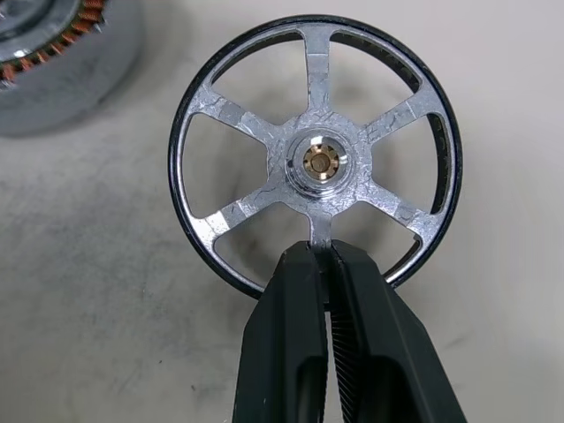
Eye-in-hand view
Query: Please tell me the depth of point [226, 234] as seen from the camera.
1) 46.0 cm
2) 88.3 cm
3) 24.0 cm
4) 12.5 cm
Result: 4
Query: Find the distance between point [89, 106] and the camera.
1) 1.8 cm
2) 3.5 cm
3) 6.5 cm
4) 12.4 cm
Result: 4
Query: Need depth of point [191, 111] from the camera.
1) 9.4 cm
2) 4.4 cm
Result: 1
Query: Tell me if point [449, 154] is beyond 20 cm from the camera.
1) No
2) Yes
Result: 1
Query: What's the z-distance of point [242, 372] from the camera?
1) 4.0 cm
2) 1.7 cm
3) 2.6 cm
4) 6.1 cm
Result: 4
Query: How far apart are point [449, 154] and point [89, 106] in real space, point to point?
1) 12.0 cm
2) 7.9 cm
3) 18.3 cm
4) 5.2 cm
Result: 1
